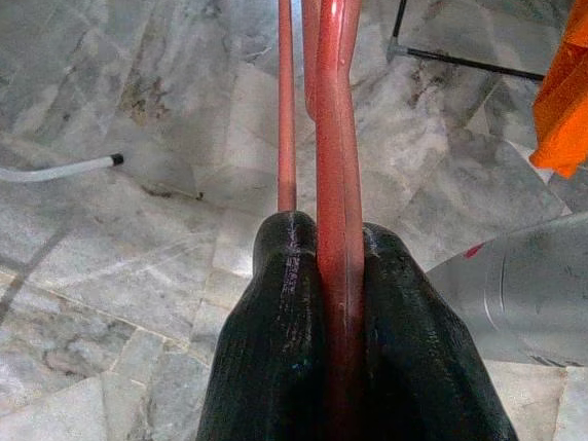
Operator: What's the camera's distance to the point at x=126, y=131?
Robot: 102.8 centimeters.
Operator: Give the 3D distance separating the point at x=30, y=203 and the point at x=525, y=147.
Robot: It's about 118.6 centimeters.
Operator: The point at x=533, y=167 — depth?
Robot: Somewhere near 102.8 centimeters.
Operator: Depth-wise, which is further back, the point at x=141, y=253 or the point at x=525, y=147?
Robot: The more distant is the point at x=525, y=147.
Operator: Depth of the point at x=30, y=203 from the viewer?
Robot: 91.3 centimeters or so.
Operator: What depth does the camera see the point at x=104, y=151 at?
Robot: The camera is 99.0 centimeters from the point at x=104, y=151.
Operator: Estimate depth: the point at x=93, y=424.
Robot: About 70.2 centimeters.
